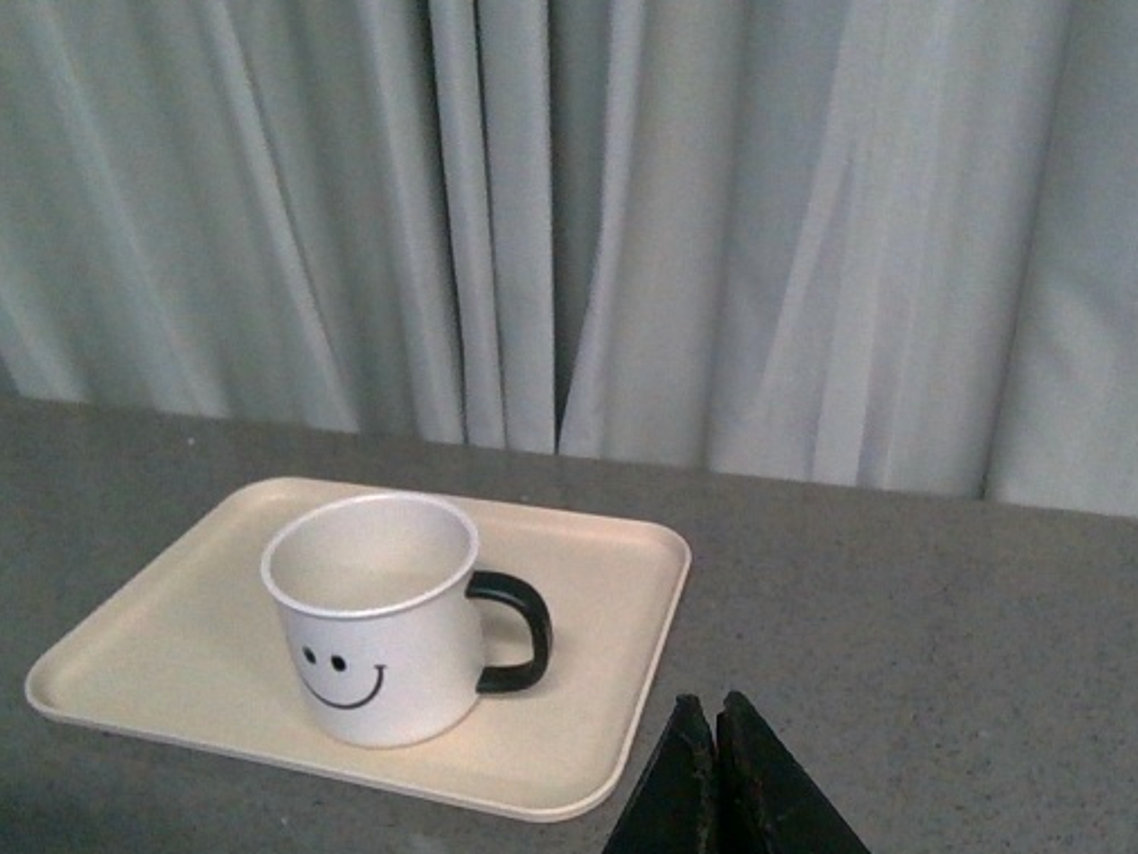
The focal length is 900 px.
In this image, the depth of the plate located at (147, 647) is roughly 18.8 inches.
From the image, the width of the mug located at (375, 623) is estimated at 3.8 inches.
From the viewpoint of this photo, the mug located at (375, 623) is 14.1 inches away.
